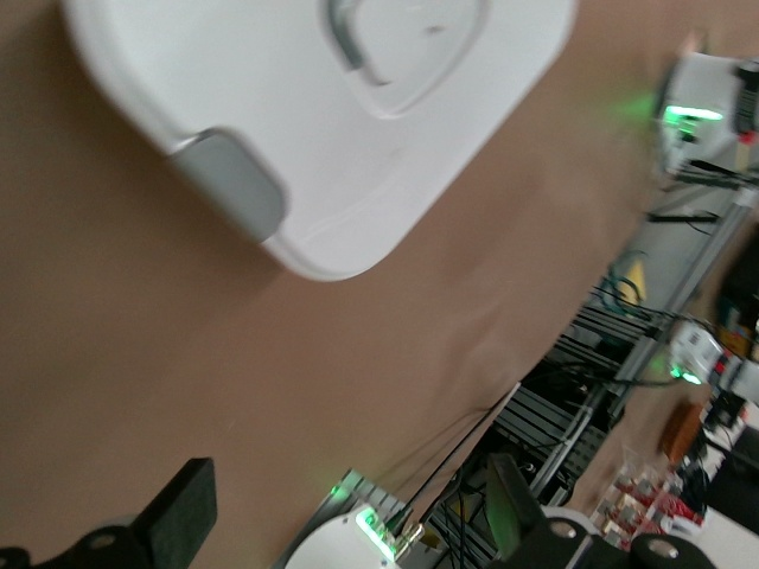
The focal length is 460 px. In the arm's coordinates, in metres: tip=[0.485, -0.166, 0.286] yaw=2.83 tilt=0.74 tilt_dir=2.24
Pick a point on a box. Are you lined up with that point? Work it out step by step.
Box: pixel (320, 107)
Where the gripper would land if lowered vertically: (151, 240)
Gap right in the picture ≈ 0.081 m
Gap up in the picture ≈ 0.104 m
Picture right, in the arm's axes = (cos(yaw), sin(yaw)) = (cos(2.83), sin(2.83)) = (-0.952, 0.307)
Picture up, in the arm's axes = (-sin(yaw), cos(yaw)) = (-0.307, -0.952)
Move = gap right × picture right + gap up × picture up = 0.081 × (-0.952, 0.307) + 0.104 × (-0.307, -0.952) = (-0.109, -0.074) m
Goal = tip + move = (0.485, -0.166) + (-0.109, -0.074) = (0.376, -0.240) m
Length of the move = √((-0.109)² + (-0.074)²) = 0.132 m
Lined up (within 0.02 m)? 0.132 ≥ 0.02, so no
